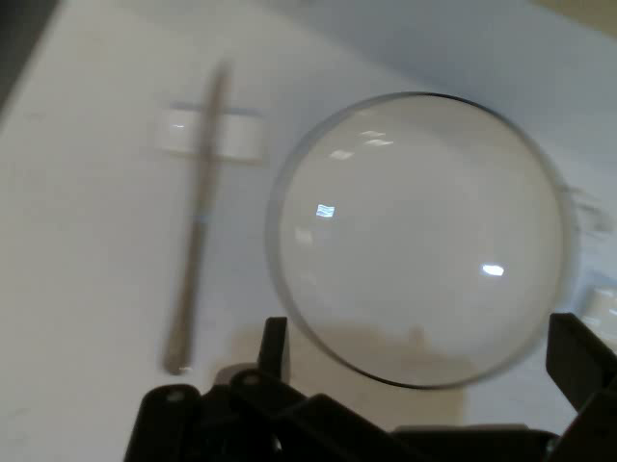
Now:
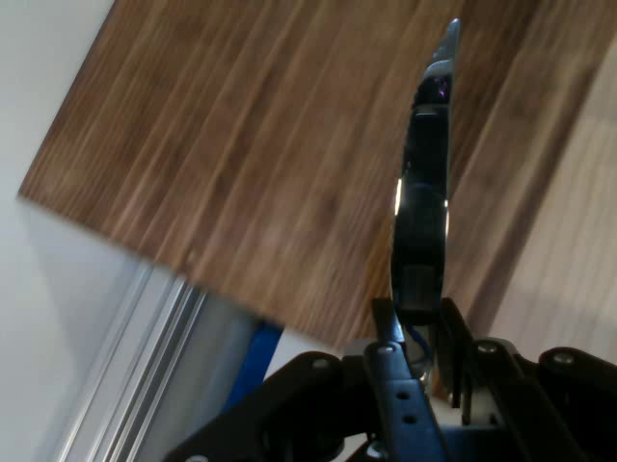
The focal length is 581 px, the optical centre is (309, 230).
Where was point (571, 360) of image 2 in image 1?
on the gripper
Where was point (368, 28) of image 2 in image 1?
out of view
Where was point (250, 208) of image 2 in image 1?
out of view
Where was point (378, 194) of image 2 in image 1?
out of view
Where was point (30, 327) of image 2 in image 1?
out of view
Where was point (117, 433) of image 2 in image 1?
out of view
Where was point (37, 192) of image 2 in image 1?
out of view
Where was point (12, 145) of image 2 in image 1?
out of view
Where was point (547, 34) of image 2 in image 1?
out of view
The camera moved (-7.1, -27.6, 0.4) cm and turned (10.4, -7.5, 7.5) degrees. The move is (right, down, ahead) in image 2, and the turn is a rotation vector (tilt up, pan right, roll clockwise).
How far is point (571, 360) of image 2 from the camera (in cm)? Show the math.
Same point in image 1: it moves with the camera, so can't triangulate
Depth: about 13.4 cm
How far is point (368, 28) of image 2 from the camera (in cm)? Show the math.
Same point in image 1: out of view, so can't triangulate
Depth: about 42.7 cm
